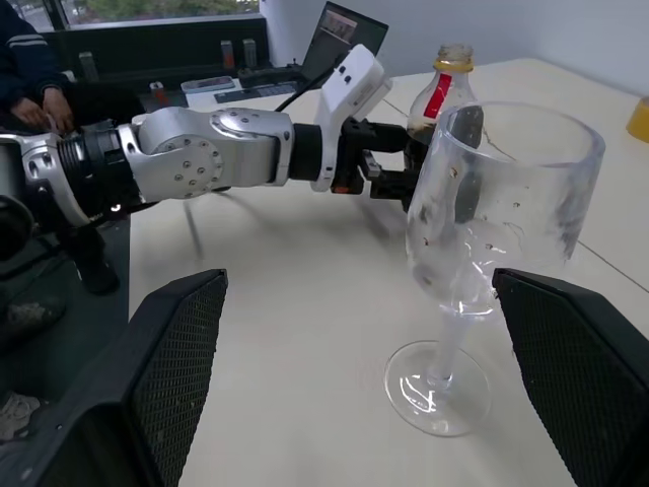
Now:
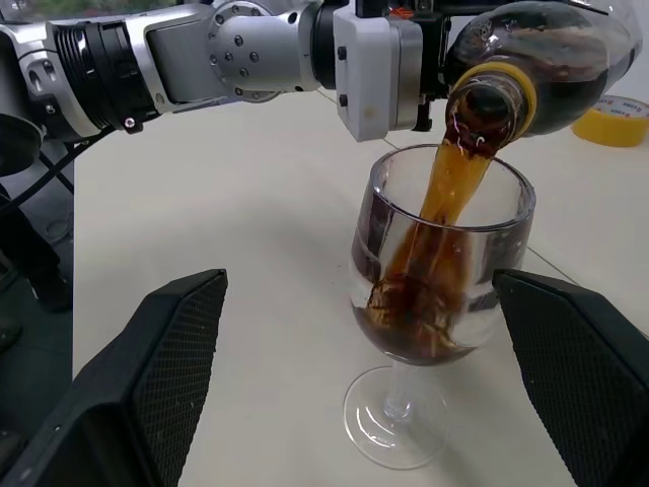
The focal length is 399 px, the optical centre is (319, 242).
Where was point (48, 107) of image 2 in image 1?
moved
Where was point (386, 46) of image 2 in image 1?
moved
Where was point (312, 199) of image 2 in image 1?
hidden
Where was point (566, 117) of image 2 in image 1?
moved
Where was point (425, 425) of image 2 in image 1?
[466, 397]
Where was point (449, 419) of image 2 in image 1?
[491, 393]
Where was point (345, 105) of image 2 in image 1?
moved
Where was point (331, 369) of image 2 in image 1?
[373, 340]
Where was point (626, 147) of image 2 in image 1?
out of view
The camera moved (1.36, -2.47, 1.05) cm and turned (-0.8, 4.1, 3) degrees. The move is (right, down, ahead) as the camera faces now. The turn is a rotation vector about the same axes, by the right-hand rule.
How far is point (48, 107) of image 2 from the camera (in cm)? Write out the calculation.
In image 1: it moved, so can't triangulate
Depth ≈ 21.7 cm
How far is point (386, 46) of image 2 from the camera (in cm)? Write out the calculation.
In image 1: it moved, so can't triangulate
Depth ≈ 15.5 cm
